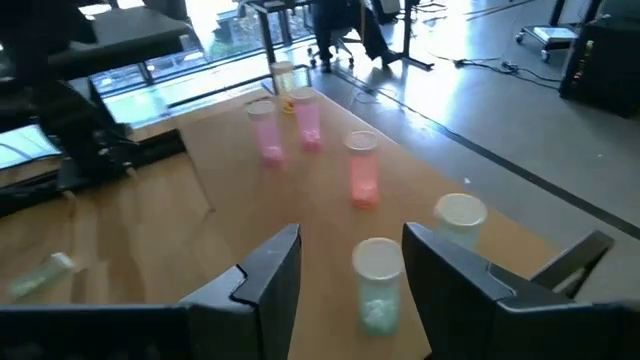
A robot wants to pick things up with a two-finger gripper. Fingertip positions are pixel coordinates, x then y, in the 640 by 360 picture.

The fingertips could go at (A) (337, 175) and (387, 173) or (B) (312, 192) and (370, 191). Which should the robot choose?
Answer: A

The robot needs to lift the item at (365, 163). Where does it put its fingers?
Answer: [[335, 173], [390, 170]]

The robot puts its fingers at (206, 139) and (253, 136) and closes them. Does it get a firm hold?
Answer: No

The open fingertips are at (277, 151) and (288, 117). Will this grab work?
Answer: No

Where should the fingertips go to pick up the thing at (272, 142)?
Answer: [[244, 137], [290, 130]]

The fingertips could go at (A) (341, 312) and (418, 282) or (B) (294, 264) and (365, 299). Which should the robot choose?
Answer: A

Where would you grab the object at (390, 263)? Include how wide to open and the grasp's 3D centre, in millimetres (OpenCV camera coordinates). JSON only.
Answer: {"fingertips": [[335, 288], [419, 292]], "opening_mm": 47, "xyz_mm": [28, 62, 181]}

